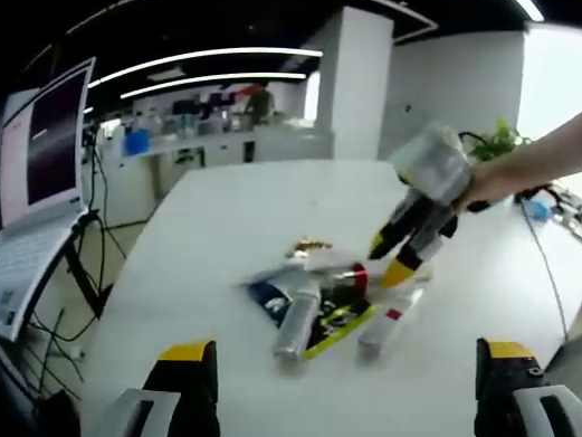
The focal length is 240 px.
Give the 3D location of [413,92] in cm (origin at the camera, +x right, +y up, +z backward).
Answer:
(153.7, 175.9, -254.9)

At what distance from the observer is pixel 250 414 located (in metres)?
0.157

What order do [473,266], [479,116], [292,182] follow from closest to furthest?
[473,266], [292,182], [479,116]

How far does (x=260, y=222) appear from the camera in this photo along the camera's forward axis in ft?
1.674

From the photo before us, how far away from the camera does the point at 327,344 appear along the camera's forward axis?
0.228 m

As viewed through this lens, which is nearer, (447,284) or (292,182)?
(447,284)

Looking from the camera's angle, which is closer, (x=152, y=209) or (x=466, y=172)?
(x=466, y=172)

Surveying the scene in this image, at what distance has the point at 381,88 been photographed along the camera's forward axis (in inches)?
97.22

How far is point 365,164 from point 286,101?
4.607m

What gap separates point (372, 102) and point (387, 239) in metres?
2.810

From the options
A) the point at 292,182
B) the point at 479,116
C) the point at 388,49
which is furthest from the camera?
the point at 388,49

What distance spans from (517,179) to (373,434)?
12.00 inches

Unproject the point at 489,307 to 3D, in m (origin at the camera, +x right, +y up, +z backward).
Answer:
(0.286, -0.127, -0.237)

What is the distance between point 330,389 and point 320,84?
3198 mm

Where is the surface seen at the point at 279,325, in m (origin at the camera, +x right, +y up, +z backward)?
(-0.016, -0.122, -0.254)

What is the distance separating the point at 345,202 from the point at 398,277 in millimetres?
378

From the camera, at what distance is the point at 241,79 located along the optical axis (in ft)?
15.006

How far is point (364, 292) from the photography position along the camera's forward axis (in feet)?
0.936

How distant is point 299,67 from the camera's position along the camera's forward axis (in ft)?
15.166

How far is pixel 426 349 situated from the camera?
0.202 m

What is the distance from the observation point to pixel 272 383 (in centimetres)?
18.8

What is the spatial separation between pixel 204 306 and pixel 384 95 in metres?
3.055
